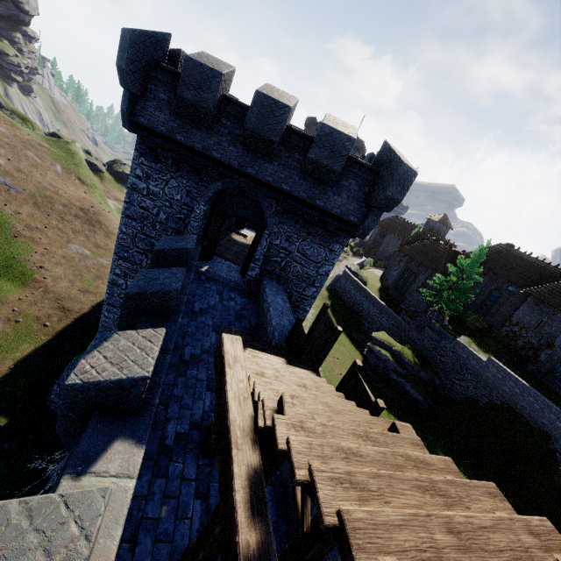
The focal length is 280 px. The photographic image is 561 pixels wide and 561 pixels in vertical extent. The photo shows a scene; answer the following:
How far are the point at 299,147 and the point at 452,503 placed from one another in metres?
10.8

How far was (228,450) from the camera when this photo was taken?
254cm

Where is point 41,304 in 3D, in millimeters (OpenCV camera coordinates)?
(-17071, 1723, 20047)

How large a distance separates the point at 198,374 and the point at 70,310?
716 inches

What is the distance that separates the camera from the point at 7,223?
81.0 ft

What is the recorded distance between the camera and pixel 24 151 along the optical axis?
108 ft

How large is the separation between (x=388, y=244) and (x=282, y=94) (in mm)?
54462

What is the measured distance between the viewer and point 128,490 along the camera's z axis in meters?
4.10

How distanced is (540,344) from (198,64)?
3370 centimetres

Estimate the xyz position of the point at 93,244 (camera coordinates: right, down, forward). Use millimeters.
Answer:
(-19244, -3651, 28844)

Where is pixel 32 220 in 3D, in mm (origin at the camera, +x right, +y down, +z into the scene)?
(-23408, -5676, 26516)

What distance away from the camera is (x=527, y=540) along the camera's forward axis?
1.82m

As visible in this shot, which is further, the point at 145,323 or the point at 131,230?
the point at 131,230

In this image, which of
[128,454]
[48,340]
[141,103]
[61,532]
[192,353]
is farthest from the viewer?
[48,340]

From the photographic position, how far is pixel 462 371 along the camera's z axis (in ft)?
86.4

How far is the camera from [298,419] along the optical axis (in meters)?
2.67

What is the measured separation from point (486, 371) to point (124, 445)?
2956 centimetres

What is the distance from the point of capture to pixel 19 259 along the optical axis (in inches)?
898

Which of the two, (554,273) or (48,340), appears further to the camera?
(554,273)

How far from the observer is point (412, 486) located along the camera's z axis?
2027 millimetres

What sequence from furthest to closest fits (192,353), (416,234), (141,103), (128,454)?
(416,234) > (141,103) > (192,353) > (128,454)

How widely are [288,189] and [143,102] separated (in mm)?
6278

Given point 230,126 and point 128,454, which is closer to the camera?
point 128,454
